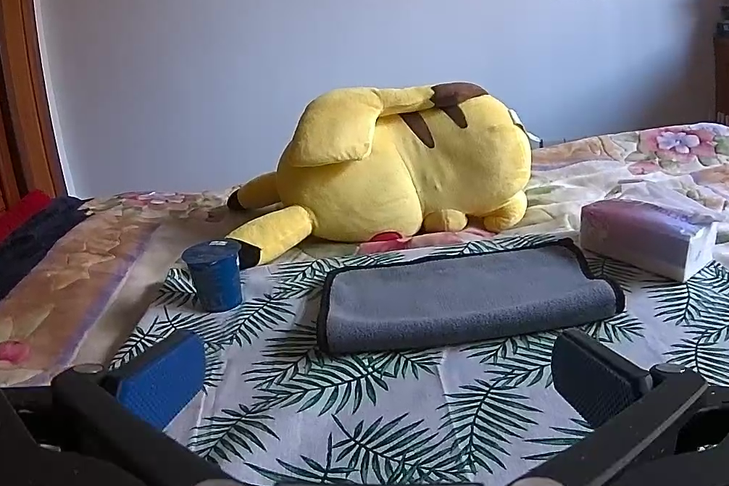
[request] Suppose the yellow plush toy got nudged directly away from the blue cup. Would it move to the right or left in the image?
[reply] right
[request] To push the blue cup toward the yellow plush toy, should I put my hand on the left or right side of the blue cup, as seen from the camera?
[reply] left
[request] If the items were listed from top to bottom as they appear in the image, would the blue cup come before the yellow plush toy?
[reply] no
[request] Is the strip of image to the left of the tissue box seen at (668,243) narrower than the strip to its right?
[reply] no
